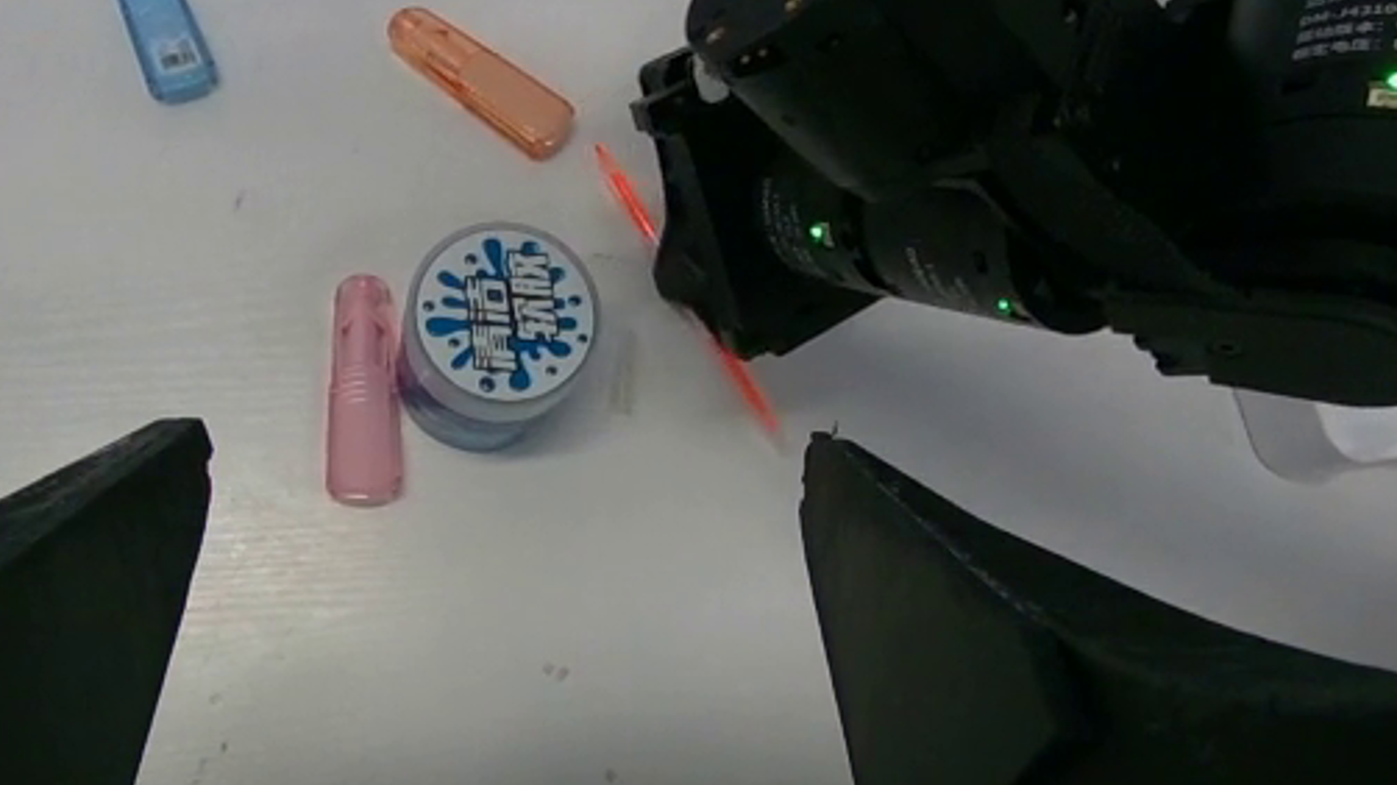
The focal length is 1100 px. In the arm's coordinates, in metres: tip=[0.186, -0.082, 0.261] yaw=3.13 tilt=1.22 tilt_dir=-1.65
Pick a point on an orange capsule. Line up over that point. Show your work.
Orange capsule: pixel (477, 76)
Going straight down, the gripper lands at: (384, 607)
Offset right in the picture ≈ 0.025 m
Offset up in the picture ≈ 0.206 m
Picture right, in the arm's axes = (cos(yaw), sin(yaw)) = (cos(3.13), sin(3.13)) = (-1.000, 0.012)
Picture up, in the arm's axes = (-sin(yaw), cos(yaw)) = (-0.012, -1.000)
Move = offset right × picture right + offset up × picture up = 0.025 × (-1.000, 0.012) + 0.206 × (-0.012, -1.000) = (-0.027, -0.206) m
Target = tip + move = (0.186, -0.082) + (-0.027, -0.206) = (0.159, -0.288) m
Length of the move = √((-0.027)² + (-0.206)²) = 0.208 m
Lined up before moving (within 0.02 m)? 0.208 ≥ 0.02, so no
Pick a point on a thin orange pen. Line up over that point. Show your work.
Thin orange pen: pixel (619, 182)
Going straight down, the gripper lands at: (384, 607)
Offset right in the picture ≈ 0.085 m
Offset up in the picture ≈ 0.170 m
Picture right, in the arm's axes = (cos(yaw), sin(yaw)) = (cos(3.13), sin(3.13)) = (-1.000, 0.012)
Picture up, in the arm's axes = (-sin(yaw), cos(yaw)) = (-0.012, -1.000)
Move = offset right × picture right + offset up × picture up = 0.085 × (-1.000, 0.012) + 0.170 × (-0.012, -1.000) = (-0.087, -0.169) m
Target = tip + move = (0.186, -0.082) + (-0.087, -0.169) = (0.099, -0.251) m
Length of the move = √((-0.087)² + (-0.169)²) = 0.190 m
Lined up before moving (within 0.02 m)? 0.190 ≥ 0.02, so no
